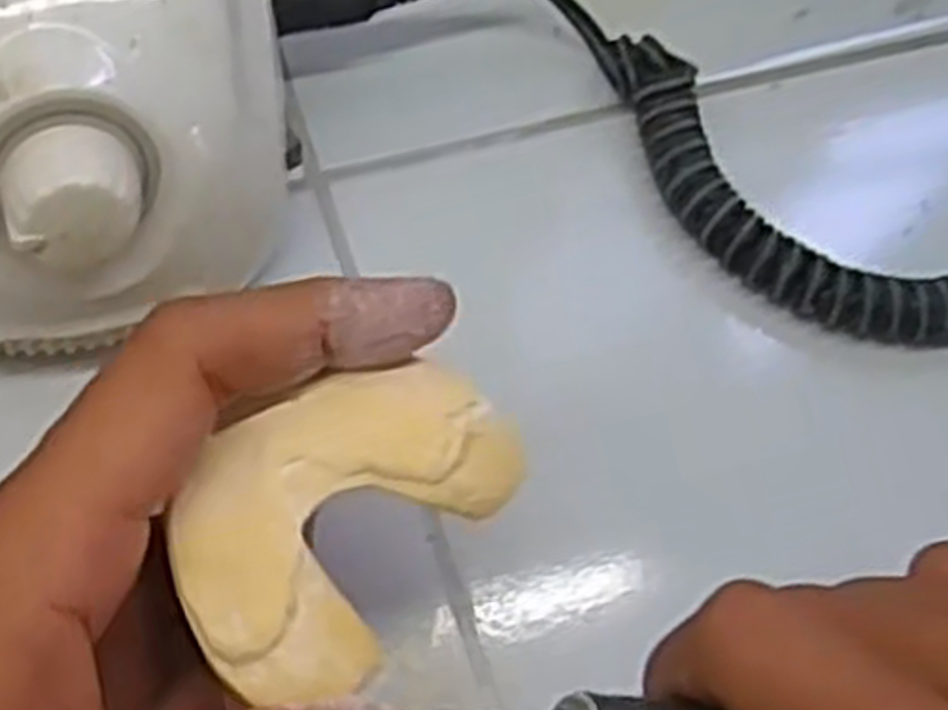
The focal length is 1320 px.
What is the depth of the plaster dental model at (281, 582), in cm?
23.7
